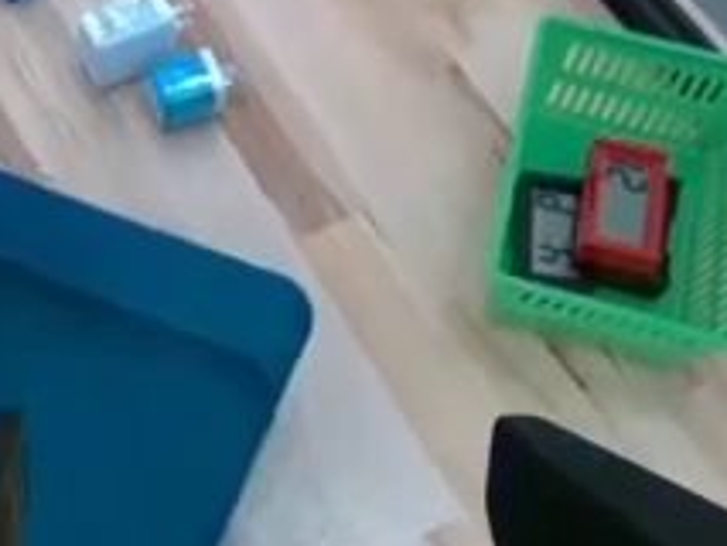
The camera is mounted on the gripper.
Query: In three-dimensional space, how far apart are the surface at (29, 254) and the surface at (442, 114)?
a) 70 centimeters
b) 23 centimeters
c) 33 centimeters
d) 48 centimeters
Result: b)
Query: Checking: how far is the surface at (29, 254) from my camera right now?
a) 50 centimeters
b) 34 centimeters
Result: a)
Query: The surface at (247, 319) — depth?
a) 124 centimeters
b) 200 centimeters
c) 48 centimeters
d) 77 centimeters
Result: c)
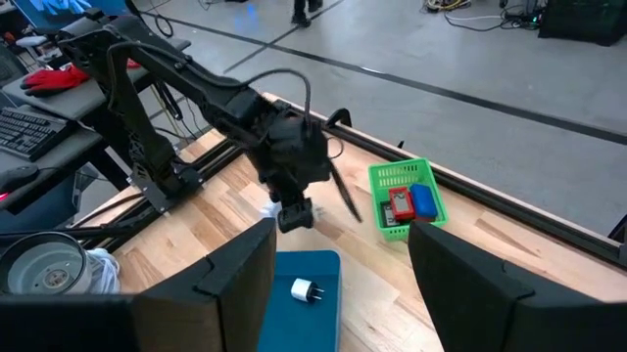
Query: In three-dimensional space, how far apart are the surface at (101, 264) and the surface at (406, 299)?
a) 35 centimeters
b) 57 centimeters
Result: b)
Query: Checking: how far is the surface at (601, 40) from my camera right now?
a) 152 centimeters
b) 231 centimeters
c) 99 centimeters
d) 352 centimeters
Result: b)
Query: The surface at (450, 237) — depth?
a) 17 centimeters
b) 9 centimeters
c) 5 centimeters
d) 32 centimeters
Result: b)
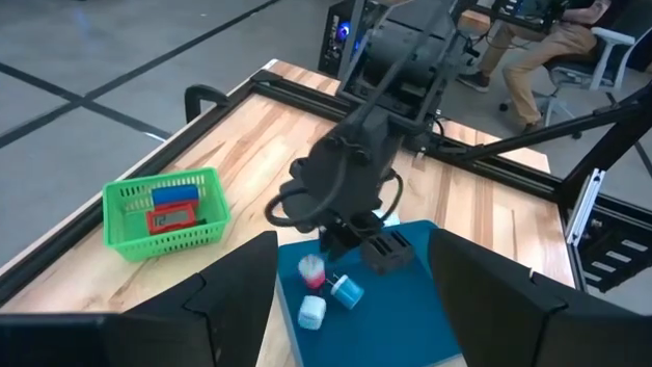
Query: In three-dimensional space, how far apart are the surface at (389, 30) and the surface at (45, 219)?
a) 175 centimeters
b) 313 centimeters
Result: a)
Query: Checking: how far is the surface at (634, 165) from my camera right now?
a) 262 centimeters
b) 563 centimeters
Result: a)
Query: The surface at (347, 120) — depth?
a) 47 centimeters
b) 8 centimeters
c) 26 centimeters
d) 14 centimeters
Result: c)
